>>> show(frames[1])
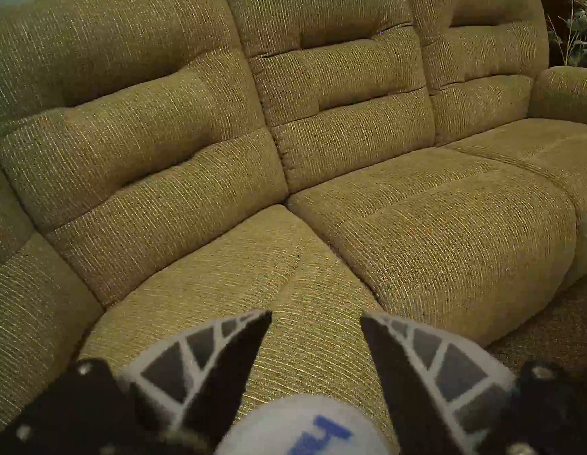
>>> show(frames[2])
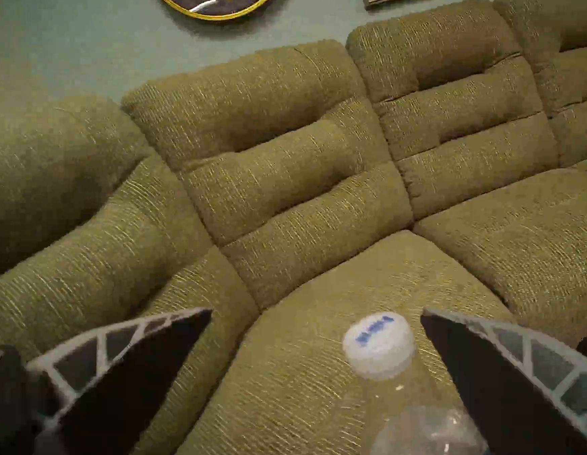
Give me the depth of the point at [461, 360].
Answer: About 8.6 cm.
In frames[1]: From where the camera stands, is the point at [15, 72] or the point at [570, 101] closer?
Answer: The point at [15, 72].
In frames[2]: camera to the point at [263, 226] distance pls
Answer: About 88.0 cm.
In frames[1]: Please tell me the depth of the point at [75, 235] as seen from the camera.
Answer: About 64.4 cm.
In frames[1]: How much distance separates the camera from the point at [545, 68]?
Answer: About 119.8 cm.
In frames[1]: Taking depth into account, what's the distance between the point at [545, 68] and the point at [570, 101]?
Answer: About 25.2 cm.
